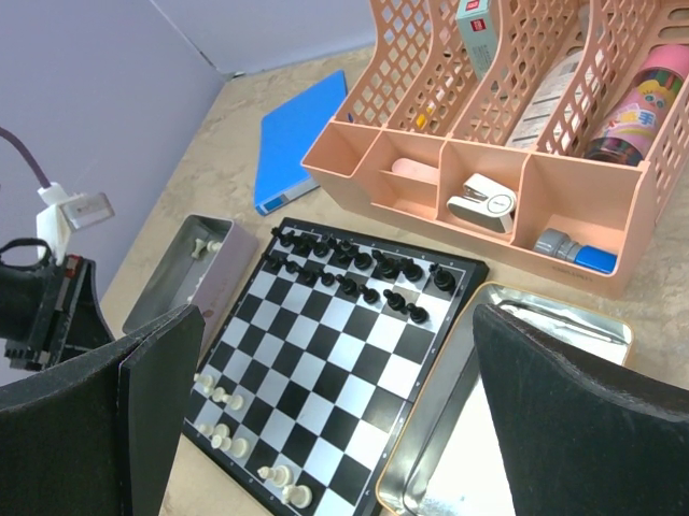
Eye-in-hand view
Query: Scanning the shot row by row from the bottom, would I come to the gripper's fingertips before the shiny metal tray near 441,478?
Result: No.
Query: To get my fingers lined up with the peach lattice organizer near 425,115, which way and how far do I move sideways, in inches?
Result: Right: 3.9 in.
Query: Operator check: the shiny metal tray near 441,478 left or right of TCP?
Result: Right.
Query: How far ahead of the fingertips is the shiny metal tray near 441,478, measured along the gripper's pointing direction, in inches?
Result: 0.6 in.
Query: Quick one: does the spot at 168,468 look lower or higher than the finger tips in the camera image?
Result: Lower.
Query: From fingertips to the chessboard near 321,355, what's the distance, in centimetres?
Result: 32.5 cm.
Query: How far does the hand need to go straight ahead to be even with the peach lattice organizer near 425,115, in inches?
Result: 15.5 in.
